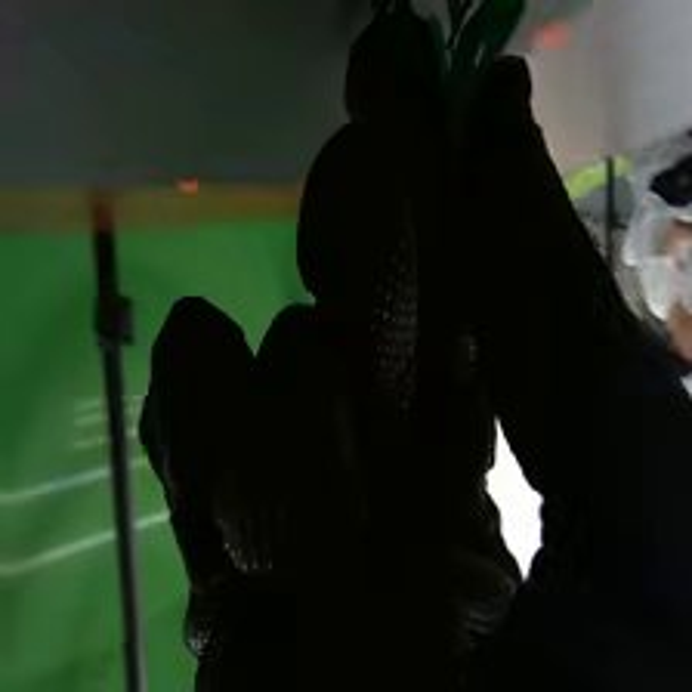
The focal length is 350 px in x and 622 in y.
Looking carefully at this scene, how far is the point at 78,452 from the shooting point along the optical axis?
3.432 feet

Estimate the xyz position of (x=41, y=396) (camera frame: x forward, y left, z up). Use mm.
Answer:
(1003, 892, -87)

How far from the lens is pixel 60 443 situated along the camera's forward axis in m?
1.02

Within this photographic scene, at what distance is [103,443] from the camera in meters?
1.07

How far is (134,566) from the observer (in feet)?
1.31

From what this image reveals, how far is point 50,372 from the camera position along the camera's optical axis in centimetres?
101.3

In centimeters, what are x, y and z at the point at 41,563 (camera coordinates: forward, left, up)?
(100.8, 89.5, -36.1)

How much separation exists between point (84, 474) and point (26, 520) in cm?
14.6

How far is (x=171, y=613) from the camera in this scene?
117.9 centimetres

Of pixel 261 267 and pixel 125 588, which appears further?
pixel 261 267

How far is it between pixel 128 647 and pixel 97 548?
2.862ft

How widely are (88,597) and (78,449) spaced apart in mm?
261

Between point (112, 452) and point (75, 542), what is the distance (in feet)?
2.99

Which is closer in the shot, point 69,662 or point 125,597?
point 125,597

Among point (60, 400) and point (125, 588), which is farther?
point (60, 400)

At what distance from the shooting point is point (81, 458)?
1051mm

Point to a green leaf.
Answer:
[489,26]

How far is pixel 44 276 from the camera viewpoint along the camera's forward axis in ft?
3.29
